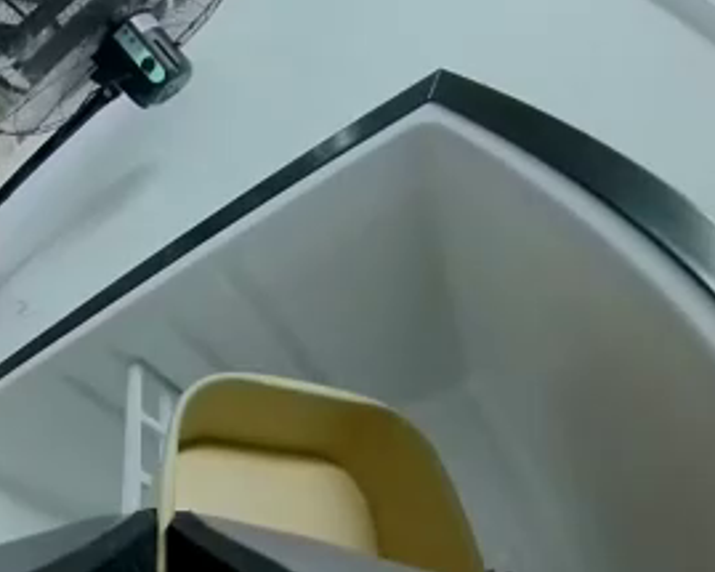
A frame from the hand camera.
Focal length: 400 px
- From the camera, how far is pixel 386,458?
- Somewhere near 17.1 centimeters.
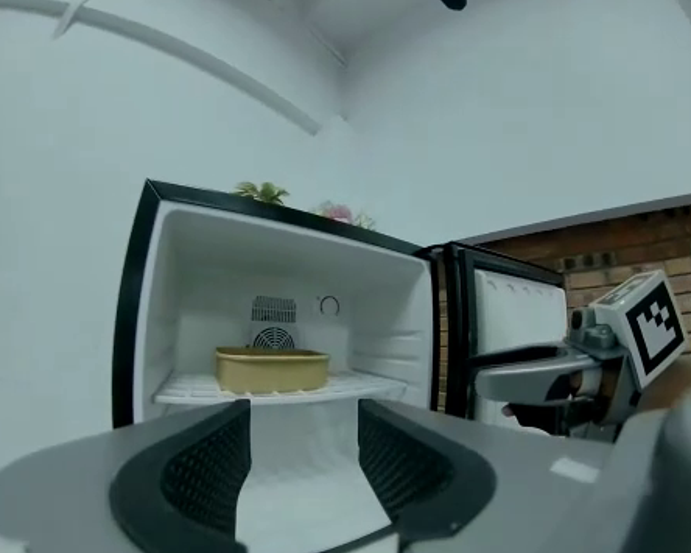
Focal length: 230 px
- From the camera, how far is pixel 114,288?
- Somewhere near 42.5 centimeters.
